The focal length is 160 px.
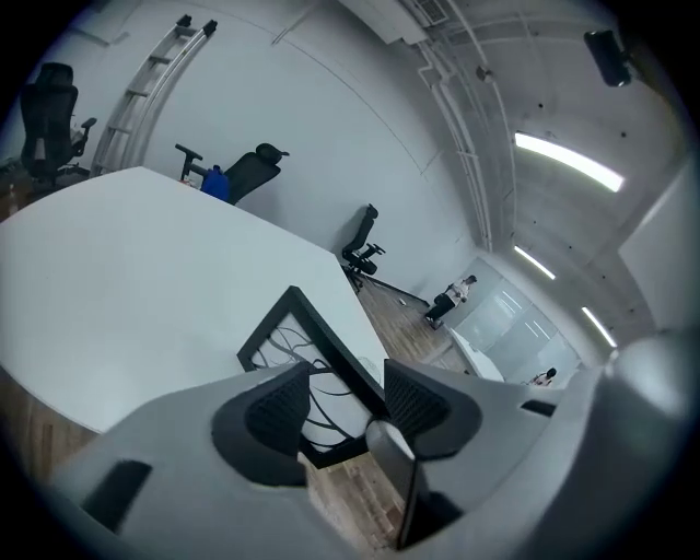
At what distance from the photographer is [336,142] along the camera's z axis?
169.8 cm

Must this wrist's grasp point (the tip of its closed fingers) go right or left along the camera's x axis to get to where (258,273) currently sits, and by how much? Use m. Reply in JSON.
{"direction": "left", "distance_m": 0.199}

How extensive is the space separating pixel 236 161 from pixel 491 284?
6.43 m

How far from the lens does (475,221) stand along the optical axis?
374.4 cm

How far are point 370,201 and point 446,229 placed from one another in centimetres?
226.1

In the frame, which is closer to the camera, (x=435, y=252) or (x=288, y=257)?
(x=288, y=257)

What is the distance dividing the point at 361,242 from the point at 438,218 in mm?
1988

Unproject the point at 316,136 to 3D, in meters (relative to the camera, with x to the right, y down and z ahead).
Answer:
(-0.396, -1.694, 1.561)

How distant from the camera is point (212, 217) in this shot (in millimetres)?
351

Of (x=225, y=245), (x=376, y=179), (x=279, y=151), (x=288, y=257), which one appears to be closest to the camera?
(x=225, y=245)

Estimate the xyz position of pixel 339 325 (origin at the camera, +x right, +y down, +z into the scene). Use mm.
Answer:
(-24, 102, 358)

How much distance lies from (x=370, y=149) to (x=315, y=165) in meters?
0.80

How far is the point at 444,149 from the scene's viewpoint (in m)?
2.22

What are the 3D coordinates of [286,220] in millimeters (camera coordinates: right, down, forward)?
(-872, -806, 2084)

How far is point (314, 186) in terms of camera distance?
195.4 cm

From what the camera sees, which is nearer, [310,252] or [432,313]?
[310,252]

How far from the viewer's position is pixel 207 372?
133mm

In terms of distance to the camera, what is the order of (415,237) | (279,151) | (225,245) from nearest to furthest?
(225,245) < (279,151) < (415,237)

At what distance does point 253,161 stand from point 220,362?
64.44 inches

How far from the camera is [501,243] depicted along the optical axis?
417.9 centimetres

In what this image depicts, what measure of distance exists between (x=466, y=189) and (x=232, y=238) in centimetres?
433.7

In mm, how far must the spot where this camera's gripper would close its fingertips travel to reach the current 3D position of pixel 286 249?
444

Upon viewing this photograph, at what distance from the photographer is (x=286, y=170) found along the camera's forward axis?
168.6cm

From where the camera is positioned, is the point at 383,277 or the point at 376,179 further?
the point at 383,277

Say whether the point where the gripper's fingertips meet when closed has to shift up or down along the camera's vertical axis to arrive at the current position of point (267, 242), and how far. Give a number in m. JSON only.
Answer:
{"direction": "up", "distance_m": 0.161}

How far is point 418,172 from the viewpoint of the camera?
7.766 feet

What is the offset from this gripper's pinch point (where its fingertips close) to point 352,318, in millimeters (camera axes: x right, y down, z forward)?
(-2, 46, 301)
